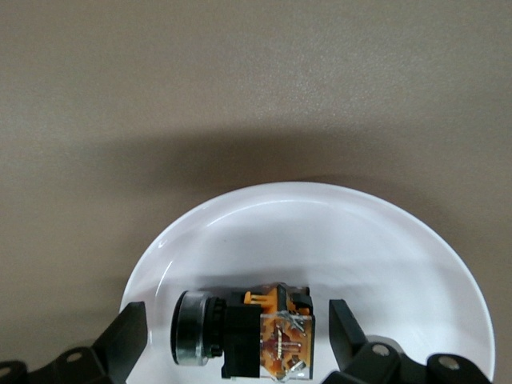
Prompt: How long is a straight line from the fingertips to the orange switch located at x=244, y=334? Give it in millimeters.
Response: Estimated at 23mm.

